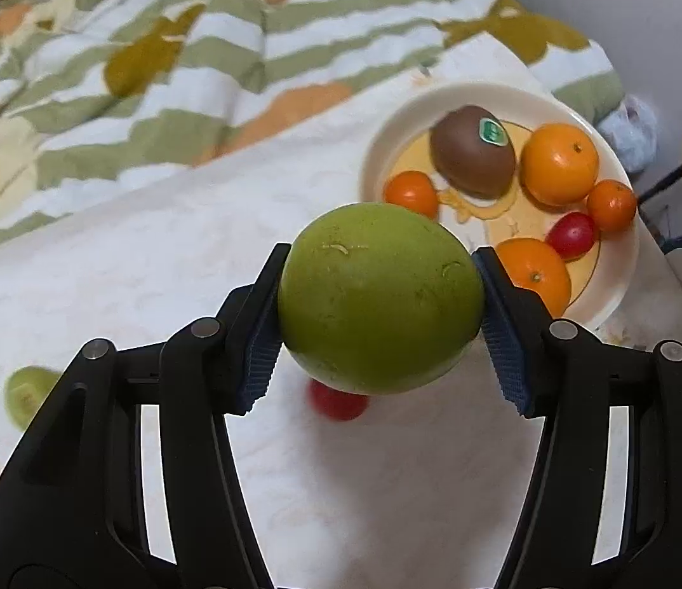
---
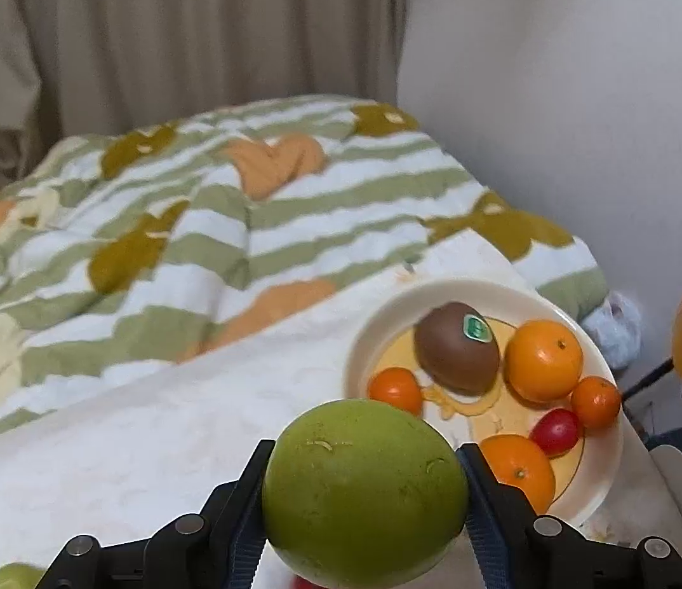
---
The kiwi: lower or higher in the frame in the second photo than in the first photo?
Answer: lower
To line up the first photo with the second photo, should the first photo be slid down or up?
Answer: down
